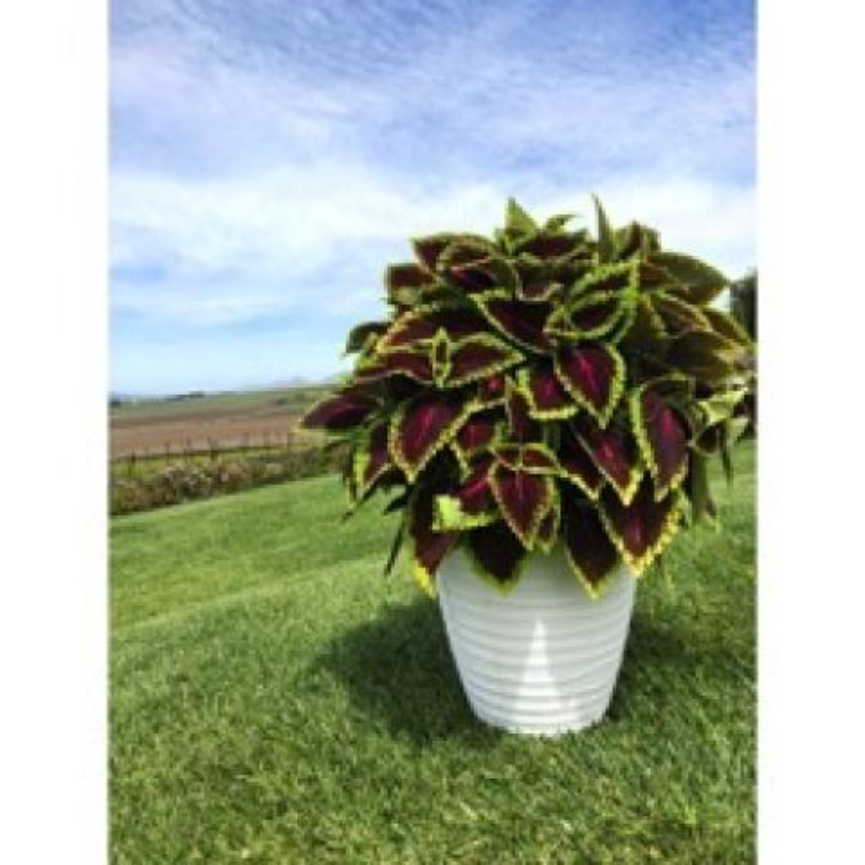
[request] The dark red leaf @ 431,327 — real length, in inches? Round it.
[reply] Roughly 6 inches
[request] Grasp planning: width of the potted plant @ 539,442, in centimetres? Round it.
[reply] Roughly 63 centimetres
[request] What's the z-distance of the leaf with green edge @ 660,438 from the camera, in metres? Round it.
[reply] Roughly 2.12 metres
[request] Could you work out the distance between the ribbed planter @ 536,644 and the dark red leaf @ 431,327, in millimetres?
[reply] Roughly 510 millimetres
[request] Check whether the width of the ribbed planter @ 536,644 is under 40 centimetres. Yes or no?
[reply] Yes
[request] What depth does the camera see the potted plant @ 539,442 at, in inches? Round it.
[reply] Roughly 85 inches
